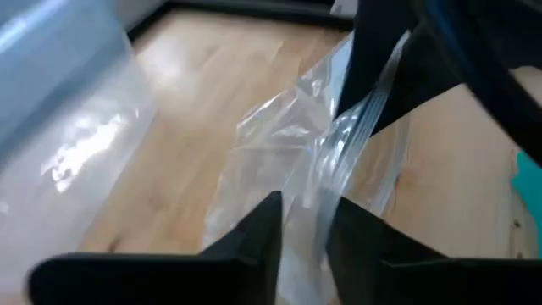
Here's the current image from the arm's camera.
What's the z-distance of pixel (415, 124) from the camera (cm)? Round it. 28 centimetres from the camera.
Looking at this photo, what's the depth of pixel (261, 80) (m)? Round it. About 0.34 metres.
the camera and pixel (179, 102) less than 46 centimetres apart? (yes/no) yes
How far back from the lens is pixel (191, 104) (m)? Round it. The depth is 0.33 metres.
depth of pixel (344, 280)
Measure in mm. 79 millimetres.
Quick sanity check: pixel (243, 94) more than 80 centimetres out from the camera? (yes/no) no
